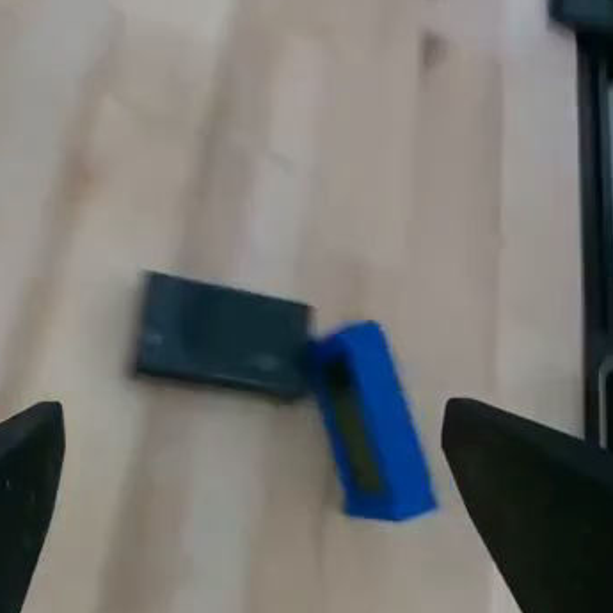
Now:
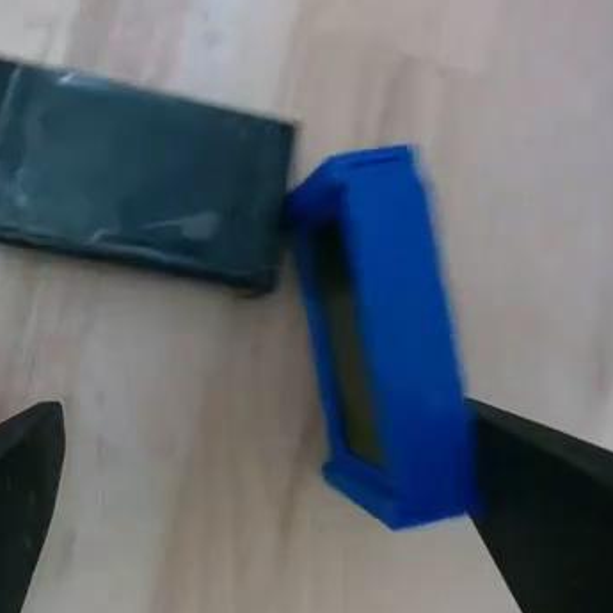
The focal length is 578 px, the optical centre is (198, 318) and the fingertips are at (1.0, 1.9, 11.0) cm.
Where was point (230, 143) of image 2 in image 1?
[278, 317]
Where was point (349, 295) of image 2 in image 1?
[351, 400]
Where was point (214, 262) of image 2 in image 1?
[276, 383]
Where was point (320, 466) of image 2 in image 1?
[338, 503]
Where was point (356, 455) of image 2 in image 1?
[363, 488]
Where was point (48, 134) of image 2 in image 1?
[186, 315]
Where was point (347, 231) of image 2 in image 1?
[350, 364]
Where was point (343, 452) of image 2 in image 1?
[350, 490]
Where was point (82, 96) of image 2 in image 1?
[204, 294]
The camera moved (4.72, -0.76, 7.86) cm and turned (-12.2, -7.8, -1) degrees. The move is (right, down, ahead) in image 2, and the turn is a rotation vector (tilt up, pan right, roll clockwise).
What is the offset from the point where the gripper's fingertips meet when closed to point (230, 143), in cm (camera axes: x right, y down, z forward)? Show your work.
In image 1: (278, 317)
Lens distortion: small
With the camera's turn undone = (278, 317) rotated by (12.2, 7.8, 1) degrees = (365, 192)
Parallax in x = 365 - 230 = 135 px
Pixels from centre = 365 - 198 = 167 px
Depth = (focal length * move right - pixels from centre * move ahead) / parallax = (578 * 4.72 - 167 * 7.86) / 135 = (2728.16 - 1312.62) / 135 = 1415.54 / 135 = 10.5 cm
Right of the camera = (x - centre x) * depth / focal length = (230 - 198) * 10.5 / 578 = 0.6 cm
Down from the camera = (y - centre y) * depth / focal length = (143 - 318) * 10.5 / 578 = -3.2 cm
From the fingertips = (right, down, depth) - fingertips = (0.6, -3.2, 10.5) - (1.0, 1.9, 11.0) = (-0.4, -5.1, -0.5) cm
Between the fingers? no
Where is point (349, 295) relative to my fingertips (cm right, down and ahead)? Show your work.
In image 1: (351, 400)
Lens distortion: small
With the camera's turn undone = (351, 400) rotated by (12.2, 7.8, 1) degrees = (437, 281)
Parallax in x = 437 - 349 = 88 px
Pixels from centre = 437 - 198 = 239 px
Depth = (focal length * move right - pixels from centre * move ahead) / parallax = (578 * 4.72 - 239 * 7.86) / 88 = (2728.16 - 1878.54) / 88 = 849.62 / 88 = 9.7 cm
Right of the camera = (x - centre x) * depth / focal length = (349 - 198) * 9.7 / 578 = 2.5 cm
Down from the camera = (y - centre y) * depth / focal length = (295 - 318) * 9.7 / 578 = -0.4 cm
From the fingertips = (right, down, depth) - fingertips = (2.5, -0.4, 9.7) - (1.0, 1.9, 11.0) = (1.5, -2.3, -1.3) cm
Between the fingers? no
